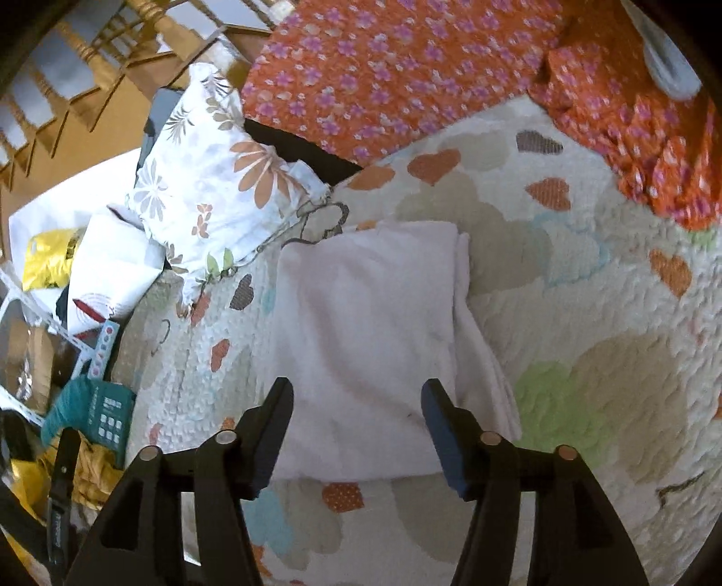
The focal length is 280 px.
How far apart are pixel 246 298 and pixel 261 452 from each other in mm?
435

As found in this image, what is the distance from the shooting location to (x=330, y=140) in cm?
46.9

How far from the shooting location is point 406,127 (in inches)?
17.41

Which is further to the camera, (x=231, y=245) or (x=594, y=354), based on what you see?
(x=231, y=245)

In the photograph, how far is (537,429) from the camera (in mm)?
158

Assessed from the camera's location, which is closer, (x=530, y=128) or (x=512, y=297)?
(x=512, y=297)

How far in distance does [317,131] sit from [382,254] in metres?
0.345

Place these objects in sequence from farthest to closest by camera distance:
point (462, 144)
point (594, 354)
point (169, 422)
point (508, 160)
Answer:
1. point (169, 422)
2. point (462, 144)
3. point (508, 160)
4. point (594, 354)

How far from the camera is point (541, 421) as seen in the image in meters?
0.160

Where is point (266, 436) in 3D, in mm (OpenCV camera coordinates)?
(-30, 41, 80)

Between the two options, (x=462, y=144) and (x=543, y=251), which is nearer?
(x=543, y=251)

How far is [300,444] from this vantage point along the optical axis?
0.208 metres

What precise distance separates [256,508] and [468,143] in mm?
573

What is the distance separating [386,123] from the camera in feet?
1.433

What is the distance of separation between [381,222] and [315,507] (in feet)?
1.115

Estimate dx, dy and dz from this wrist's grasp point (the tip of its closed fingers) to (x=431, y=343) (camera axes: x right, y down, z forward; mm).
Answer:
(55, -11, 73)

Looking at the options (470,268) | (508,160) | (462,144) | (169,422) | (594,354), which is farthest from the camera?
(169,422)

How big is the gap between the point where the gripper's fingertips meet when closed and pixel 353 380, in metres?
0.088

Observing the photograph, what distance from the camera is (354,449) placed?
194 mm

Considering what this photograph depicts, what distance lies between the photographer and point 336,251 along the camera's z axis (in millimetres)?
336

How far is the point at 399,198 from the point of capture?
1.204ft

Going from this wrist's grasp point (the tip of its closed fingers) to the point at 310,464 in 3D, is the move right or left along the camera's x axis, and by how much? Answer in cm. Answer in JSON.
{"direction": "left", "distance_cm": 3.8}

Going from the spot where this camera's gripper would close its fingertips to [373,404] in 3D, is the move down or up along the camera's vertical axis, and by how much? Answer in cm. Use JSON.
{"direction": "down", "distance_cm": 3.4}

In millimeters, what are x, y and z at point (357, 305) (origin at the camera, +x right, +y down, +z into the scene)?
(1, -4, 260)

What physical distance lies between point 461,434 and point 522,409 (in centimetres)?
13.9

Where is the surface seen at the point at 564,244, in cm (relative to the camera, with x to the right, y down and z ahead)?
(20.7, -6.5, 21.5)

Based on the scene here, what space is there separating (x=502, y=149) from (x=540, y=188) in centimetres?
10.2
